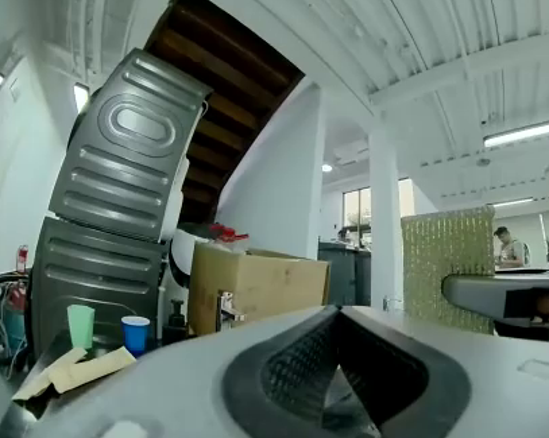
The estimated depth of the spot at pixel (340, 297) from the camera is 1.51 meters.
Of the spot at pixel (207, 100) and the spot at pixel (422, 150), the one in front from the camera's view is the spot at pixel (207, 100).
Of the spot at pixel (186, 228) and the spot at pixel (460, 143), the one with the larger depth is the spot at pixel (460, 143).
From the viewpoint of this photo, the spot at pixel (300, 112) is 1.73 meters away.
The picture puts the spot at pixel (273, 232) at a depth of 1.61 meters.
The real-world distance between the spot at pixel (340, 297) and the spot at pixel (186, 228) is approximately 1.32 meters.
